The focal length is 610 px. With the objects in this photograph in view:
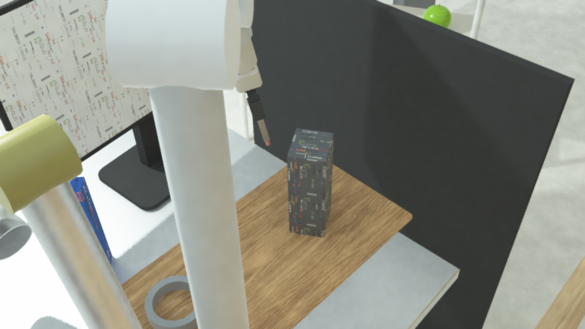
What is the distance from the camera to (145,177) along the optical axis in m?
1.238

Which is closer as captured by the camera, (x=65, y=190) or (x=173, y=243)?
(x=65, y=190)

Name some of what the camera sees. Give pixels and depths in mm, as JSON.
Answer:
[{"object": "box", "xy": [309, 181], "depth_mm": 1034}]

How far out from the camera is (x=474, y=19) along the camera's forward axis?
1725 mm

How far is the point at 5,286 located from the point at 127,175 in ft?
1.008

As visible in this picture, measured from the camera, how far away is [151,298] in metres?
1.011

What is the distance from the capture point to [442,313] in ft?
5.285

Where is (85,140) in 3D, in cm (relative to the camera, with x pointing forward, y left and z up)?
(107.4, 36.4, 4.3)

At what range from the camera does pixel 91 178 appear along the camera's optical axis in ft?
4.109

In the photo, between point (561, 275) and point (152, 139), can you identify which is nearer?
point (152, 139)

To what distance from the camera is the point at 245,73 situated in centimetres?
97.2

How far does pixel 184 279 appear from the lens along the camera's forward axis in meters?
1.039

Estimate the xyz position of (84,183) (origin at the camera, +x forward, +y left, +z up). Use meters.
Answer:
(0.968, 0.329, -0.031)

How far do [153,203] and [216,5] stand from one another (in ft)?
2.618

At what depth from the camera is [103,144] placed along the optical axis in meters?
1.114

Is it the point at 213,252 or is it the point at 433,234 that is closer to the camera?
the point at 213,252

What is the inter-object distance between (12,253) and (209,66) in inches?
26.62

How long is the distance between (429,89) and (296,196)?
0.374 metres
